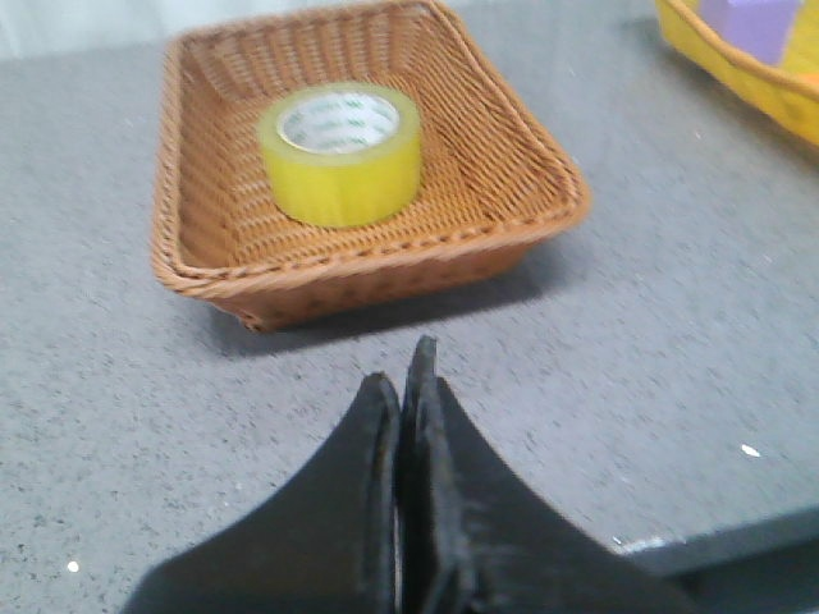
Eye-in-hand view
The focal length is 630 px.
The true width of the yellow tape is 102 millimetres.
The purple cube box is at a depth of 543 millimetres.
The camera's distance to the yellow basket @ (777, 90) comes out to 466 millimetres.
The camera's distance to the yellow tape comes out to 482 millimetres.
